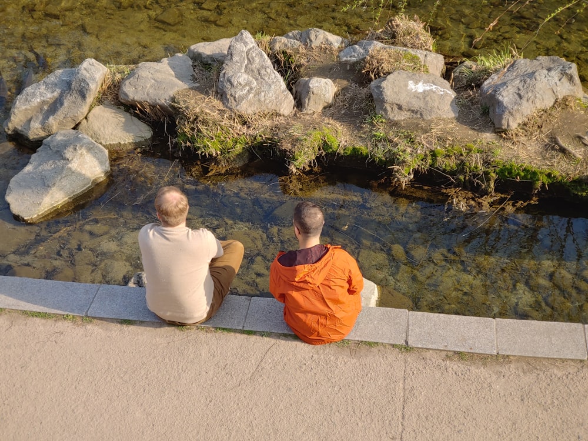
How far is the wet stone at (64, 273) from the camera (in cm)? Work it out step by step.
Edges: (53, 275), (74, 275)
Real size: about 21.8 cm
Size in pixels = 74 - 53 = 21 px
Focal length: about 500 px
Distance from the camera = focal length * real size / size in pixels = 500 * 21.8 / 21 = 519.0 cm
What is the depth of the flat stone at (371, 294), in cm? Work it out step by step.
Edges: (367, 279), (363, 306)
Real size: about 25.1 cm
Size in pixels = sqrt((367 - 363)^2 + (306 - 279)^2) = 27 px
Distance from the camera = focal length * real size / size in pixels = 500 * 25.1 / 27 = 464.8 cm
